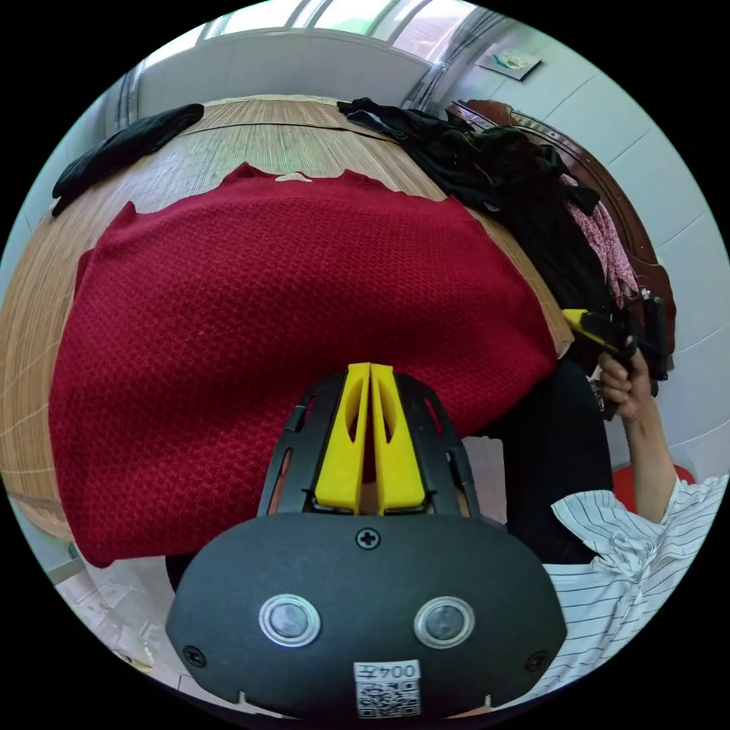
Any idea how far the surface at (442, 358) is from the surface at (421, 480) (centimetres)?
around 16.8cm
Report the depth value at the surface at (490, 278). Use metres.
around 0.288m
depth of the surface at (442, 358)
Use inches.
around 8.5in
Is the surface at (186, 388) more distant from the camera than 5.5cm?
yes
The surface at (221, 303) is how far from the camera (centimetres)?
around 14.1cm
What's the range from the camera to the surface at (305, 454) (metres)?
around 0.073m
